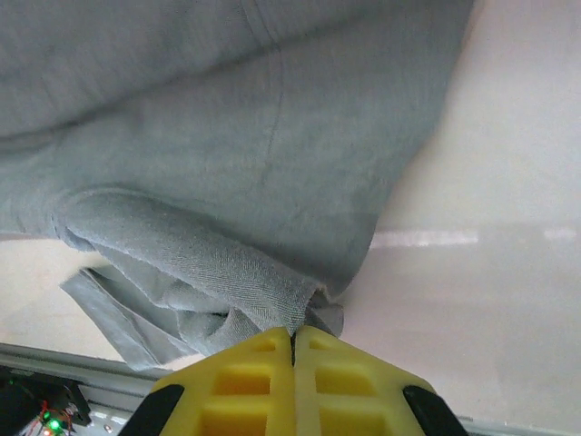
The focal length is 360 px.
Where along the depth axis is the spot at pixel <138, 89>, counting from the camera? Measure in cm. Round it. 21
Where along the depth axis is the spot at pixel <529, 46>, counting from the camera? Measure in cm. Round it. 14
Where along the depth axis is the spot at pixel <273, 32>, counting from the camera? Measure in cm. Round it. 17
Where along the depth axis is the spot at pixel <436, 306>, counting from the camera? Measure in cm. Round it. 21
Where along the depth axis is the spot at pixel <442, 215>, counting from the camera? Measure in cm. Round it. 19
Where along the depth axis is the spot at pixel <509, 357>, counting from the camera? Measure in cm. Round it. 20
